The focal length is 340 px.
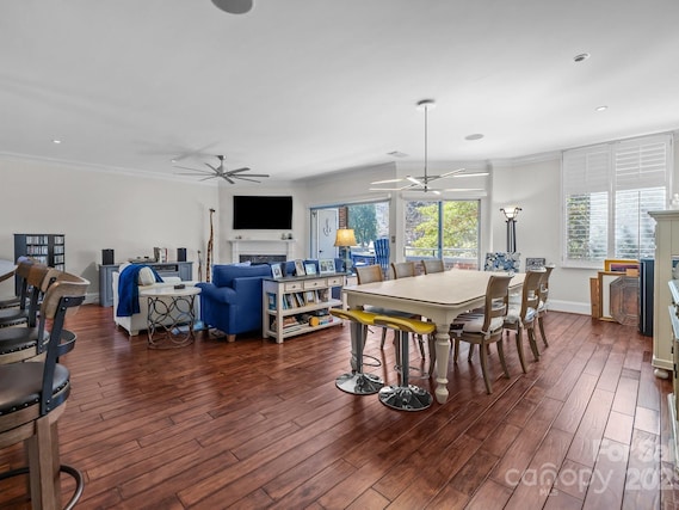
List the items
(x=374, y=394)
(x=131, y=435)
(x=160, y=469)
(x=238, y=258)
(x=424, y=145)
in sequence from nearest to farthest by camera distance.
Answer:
(x=160, y=469)
(x=131, y=435)
(x=374, y=394)
(x=424, y=145)
(x=238, y=258)

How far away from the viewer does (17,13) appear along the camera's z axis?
2130 mm

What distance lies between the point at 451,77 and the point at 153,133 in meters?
3.76

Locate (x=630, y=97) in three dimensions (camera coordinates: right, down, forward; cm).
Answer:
(297, -161, 356)

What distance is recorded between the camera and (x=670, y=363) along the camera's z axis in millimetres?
2900

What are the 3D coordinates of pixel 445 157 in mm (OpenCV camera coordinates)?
(1834, -1696, 5977)

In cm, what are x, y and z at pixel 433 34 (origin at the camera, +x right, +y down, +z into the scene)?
(65, -154, 240)

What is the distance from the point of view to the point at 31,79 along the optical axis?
299cm

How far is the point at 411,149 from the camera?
5.47 meters

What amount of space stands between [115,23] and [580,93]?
404 centimetres

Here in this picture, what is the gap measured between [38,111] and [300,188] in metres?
5.13

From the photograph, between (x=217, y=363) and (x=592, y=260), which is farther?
(x=592, y=260)

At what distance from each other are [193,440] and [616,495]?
2.20 m

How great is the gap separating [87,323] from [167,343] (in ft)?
6.04

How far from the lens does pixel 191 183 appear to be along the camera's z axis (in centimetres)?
758

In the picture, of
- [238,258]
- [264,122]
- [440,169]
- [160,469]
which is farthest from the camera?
[238,258]

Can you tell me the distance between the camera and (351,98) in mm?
3491

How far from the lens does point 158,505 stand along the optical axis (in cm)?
152

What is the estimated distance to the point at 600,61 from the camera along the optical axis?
2805 millimetres

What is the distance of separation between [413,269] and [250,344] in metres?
2.08

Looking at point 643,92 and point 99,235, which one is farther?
point 99,235

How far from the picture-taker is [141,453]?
6.23 feet

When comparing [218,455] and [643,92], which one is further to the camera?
[643,92]
